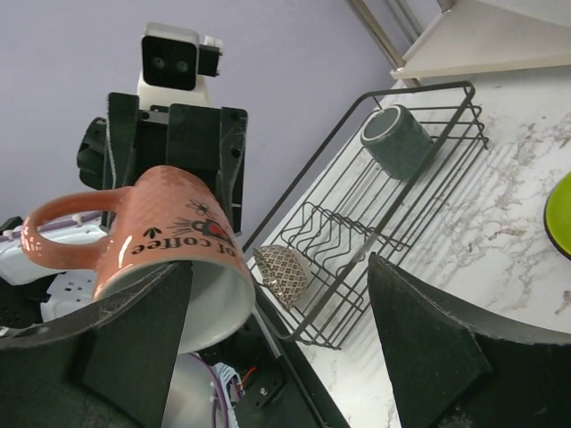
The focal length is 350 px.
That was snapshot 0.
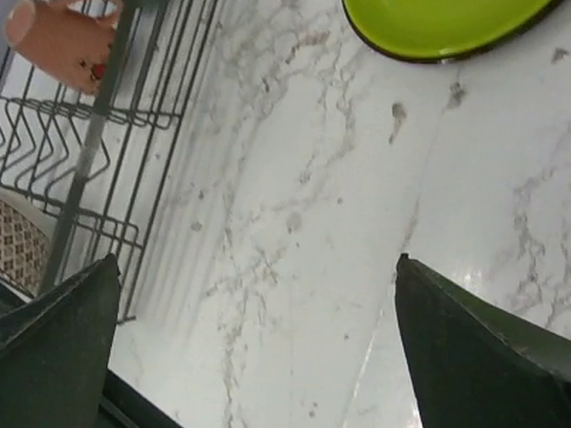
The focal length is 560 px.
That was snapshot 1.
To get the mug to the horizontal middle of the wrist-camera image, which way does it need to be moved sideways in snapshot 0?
right
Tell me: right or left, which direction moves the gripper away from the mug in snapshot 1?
right
